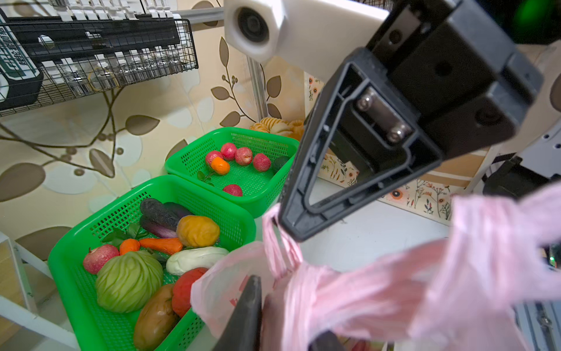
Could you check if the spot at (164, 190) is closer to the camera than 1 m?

Yep.

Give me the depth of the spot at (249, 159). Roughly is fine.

That's 0.64 m.

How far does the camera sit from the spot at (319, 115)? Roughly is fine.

About 0.09 m from the camera.

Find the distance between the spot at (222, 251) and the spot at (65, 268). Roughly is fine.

approx 0.27 m

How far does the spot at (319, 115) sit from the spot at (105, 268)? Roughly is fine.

Looks like 0.42 m.

